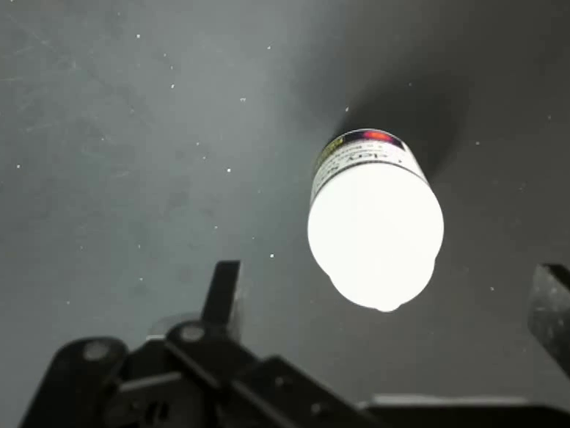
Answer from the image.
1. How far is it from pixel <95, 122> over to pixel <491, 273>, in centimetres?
23.8 centimetres.
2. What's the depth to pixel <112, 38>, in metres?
0.276 metres.
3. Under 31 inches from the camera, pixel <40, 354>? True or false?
True.
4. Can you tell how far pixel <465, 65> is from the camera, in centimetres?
26.6 centimetres.
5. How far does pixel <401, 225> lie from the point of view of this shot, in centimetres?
20.7 centimetres.
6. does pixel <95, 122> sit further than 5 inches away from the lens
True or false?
True.
